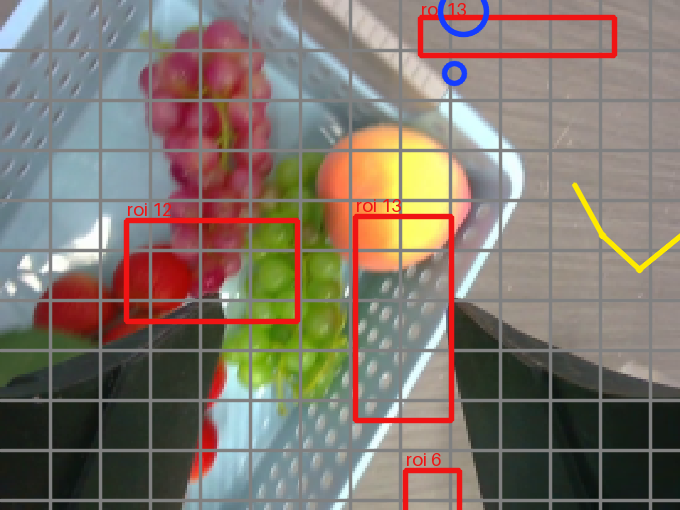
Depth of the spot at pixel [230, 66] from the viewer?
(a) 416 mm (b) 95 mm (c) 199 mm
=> (c)
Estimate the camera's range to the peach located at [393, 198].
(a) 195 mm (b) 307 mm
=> (a)
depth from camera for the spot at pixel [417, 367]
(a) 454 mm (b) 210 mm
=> (b)
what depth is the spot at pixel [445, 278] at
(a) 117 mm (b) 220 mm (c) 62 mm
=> (b)
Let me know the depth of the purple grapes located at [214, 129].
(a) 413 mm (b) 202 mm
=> (b)
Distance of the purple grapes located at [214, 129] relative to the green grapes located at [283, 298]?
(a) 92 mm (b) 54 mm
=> (a)
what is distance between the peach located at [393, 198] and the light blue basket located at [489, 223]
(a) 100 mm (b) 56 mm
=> (b)
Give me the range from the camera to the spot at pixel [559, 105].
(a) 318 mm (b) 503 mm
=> (a)
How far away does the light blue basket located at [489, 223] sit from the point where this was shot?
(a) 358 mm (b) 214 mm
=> (b)
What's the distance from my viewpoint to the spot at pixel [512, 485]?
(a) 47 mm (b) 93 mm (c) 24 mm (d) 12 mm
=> (b)
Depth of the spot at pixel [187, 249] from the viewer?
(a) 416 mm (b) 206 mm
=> (b)
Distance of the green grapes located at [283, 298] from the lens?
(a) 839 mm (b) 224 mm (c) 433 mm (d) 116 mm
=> (b)
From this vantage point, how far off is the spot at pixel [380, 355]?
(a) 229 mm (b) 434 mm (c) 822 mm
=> (a)
